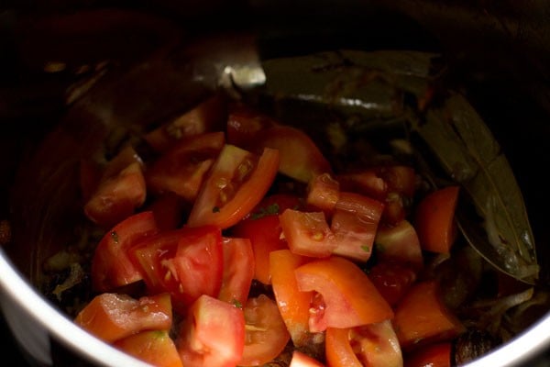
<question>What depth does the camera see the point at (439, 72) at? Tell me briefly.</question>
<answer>About 44.9 cm.</answer>
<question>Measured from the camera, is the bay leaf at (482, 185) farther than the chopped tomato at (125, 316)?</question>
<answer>Yes</answer>
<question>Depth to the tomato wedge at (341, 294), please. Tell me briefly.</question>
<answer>Approximately 37.3 cm.</answer>
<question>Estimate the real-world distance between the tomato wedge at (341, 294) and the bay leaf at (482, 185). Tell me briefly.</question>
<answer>Best guess: 9.0 cm.</answer>
